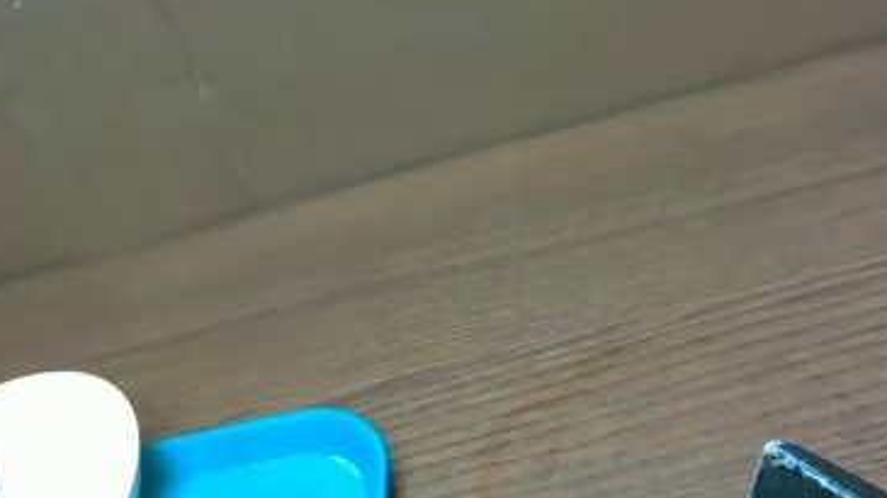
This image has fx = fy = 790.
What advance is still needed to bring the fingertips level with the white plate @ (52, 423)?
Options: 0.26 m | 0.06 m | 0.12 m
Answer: 0.26 m
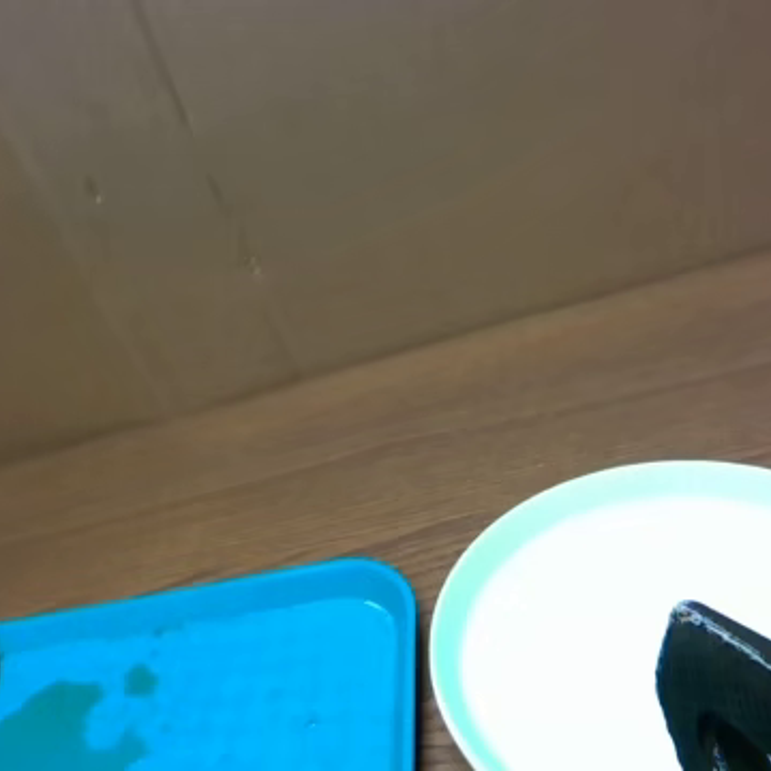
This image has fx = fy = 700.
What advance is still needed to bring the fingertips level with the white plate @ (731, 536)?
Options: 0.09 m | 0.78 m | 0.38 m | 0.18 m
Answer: 0.18 m
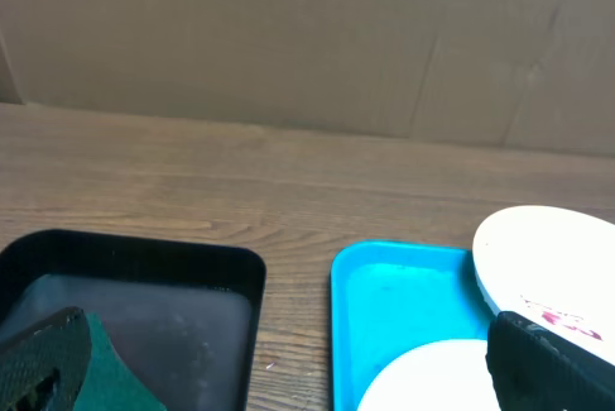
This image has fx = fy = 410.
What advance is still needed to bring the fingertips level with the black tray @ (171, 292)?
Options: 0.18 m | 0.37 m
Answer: 0.18 m
